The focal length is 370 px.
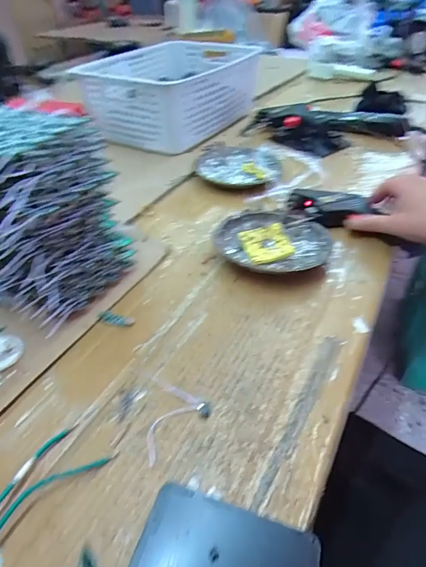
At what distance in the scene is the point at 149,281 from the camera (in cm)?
43.9

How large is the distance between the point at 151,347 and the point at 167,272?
115 millimetres

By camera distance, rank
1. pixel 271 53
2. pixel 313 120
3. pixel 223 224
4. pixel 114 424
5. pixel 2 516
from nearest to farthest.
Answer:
1. pixel 2 516
2. pixel 114 424
3. pixel 223 224
4. pixel 313 120
5. pixel 271 53

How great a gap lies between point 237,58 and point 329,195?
55.9cm

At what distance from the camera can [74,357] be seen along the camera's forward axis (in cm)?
35.3

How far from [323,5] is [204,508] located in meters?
1.857

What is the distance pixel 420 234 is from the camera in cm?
41.5

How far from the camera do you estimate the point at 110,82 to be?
63.8 centimetres

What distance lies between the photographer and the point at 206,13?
1503 mm

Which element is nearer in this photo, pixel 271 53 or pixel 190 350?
pixel 190 350

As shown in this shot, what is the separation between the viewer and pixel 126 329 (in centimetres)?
38.0

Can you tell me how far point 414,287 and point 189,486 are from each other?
99.5 cm

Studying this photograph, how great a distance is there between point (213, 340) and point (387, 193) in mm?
313

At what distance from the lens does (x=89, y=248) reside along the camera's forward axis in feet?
1.275

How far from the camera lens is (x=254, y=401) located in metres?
0.317

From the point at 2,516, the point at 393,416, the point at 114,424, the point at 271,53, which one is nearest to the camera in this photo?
the point at 2,516

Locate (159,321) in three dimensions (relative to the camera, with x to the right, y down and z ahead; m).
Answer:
(-0.057, 0.041, 0.389)

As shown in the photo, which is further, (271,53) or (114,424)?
(271,53)

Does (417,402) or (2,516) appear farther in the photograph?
(417,402)

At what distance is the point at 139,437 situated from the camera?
0.295 m

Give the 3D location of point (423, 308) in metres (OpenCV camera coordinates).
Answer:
(0.579, 0.068, 1.011)

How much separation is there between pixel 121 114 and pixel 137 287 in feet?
1.361

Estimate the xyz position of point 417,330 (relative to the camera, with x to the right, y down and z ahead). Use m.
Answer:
(0.578, 0.132, 1.039)
